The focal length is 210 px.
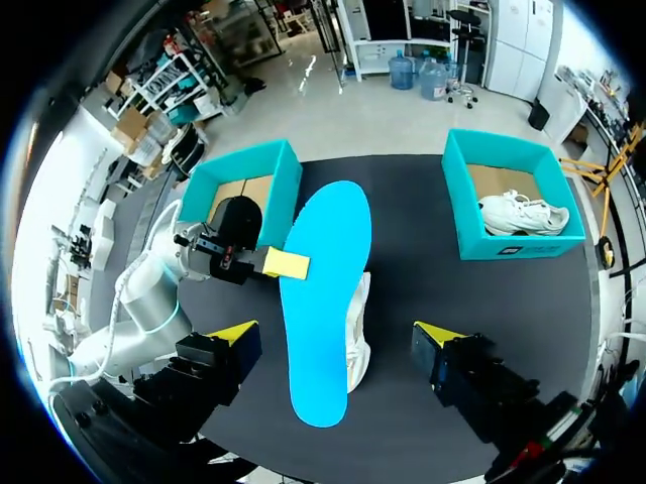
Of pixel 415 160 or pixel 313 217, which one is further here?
pixel 415 160

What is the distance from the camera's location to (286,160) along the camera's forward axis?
20.02 inches

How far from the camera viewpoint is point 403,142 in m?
1.572

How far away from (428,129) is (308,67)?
2474 millimetres

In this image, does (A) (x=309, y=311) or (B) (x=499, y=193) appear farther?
(B) (x=499, y=193)

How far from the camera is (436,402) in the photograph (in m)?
0.347

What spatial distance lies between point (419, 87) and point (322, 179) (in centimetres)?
227.6

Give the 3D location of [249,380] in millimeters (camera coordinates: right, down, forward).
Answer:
(-233, 353, 451)

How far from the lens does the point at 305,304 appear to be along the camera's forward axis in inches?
7.40

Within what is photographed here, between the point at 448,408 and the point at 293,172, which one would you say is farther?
the point at 293,172

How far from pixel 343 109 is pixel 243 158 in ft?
5.869

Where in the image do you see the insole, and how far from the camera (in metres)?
[324,303], 0.183 metres

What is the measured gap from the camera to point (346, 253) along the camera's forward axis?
19.2cm

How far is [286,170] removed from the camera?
0.514 metres

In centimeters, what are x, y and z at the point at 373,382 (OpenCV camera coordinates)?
(8.2, 29.7, 39.8)

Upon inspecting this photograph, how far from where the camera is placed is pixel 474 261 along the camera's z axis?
433 millimetres

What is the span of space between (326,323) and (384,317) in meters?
0.302

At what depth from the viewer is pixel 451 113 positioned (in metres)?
1.578
